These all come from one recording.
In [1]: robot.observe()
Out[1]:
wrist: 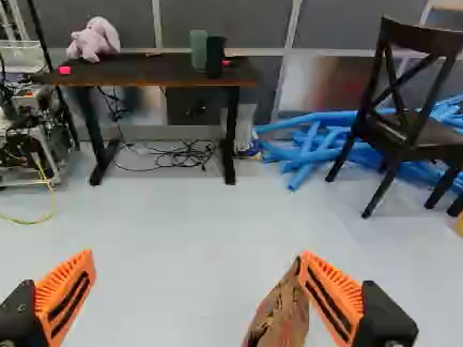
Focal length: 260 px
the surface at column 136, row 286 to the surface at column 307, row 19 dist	195 cm.
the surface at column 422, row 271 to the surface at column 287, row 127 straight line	131 cm.
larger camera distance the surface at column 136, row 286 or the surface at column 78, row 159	The surface at column 78, row 159.
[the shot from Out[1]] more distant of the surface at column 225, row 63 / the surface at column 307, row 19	The surface at column 307, row 19.
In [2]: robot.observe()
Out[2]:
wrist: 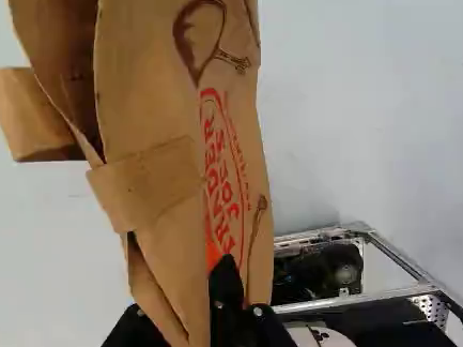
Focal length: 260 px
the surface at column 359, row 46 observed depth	67 cm.
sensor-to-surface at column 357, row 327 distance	44 cm.
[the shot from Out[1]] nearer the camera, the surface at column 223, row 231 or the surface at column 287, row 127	The surface at column 223, row 231.
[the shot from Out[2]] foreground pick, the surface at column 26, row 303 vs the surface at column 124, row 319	The surface at column 124, row 319.
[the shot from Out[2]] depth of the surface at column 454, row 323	45 cm.
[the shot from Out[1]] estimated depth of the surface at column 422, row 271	128 cm.
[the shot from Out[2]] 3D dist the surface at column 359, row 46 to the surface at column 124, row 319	75 cm.
